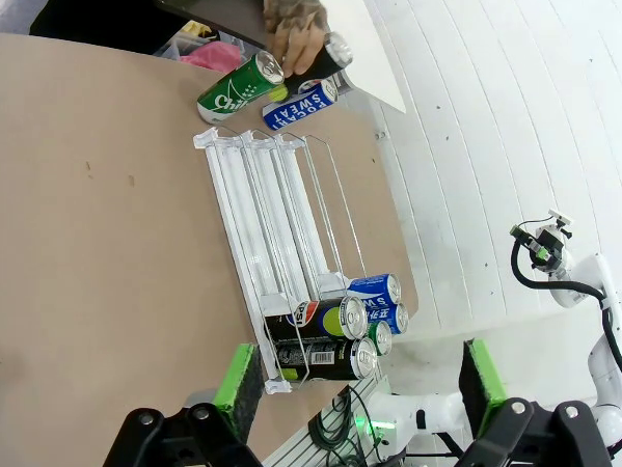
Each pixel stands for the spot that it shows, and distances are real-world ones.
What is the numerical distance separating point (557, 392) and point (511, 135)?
1.416 metres

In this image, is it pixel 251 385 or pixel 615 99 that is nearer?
pixel 251 385

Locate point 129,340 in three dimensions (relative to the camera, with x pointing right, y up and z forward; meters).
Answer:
(-0.193, -0.115, 0.359)

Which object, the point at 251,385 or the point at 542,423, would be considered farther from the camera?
the point at 251,385

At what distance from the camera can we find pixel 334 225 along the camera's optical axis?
2.508 ft

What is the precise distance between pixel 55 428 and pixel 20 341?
88 millimetres

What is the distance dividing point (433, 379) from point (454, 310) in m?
0.441

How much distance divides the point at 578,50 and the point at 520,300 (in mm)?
1367

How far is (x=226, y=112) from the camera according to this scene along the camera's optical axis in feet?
1.665

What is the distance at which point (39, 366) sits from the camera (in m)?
0.271

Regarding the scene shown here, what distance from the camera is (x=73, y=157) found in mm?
345

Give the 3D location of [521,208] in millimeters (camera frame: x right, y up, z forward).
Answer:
(1068, 129, 1705)

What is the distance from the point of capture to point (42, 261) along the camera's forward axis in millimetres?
298

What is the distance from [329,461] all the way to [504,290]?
1405mm

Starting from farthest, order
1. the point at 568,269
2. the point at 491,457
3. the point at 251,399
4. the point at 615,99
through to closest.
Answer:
the point at 615,99 > the point at 568,269 > the point at 251,399 > the point at 491,457

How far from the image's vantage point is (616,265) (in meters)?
1.471

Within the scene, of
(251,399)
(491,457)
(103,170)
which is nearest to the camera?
(491,457)

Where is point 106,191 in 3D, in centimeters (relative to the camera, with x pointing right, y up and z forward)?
(-22.6, 4.7, 37.4)

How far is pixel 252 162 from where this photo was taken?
0.579 m

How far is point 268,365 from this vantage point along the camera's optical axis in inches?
20.15

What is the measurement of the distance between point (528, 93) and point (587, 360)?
1.443 metres

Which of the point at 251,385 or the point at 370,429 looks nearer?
the point at 251,385

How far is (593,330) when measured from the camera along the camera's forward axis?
1534mm
